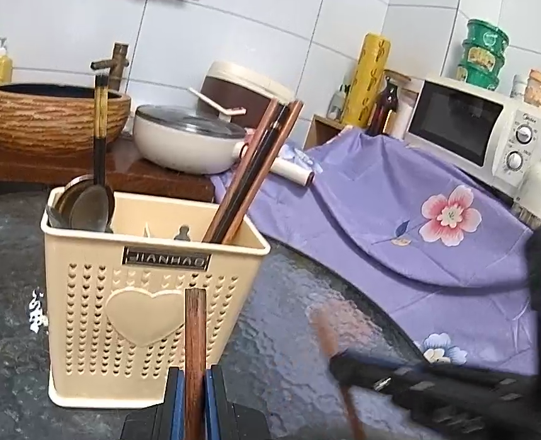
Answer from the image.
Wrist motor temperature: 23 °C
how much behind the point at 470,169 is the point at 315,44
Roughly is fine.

Something like 0.40 metres.

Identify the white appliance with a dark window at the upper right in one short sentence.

It is a microwave oven.

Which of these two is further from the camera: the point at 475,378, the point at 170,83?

I'd go with the point at 170,83.

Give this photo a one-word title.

Chopsticks

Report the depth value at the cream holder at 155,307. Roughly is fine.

Close to 0.23 metres.

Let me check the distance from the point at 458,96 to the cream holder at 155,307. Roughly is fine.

The distance is about 1.08 metres.

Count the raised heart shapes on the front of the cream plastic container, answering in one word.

One

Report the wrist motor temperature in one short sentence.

The wrist motor temperature is 23 °C.

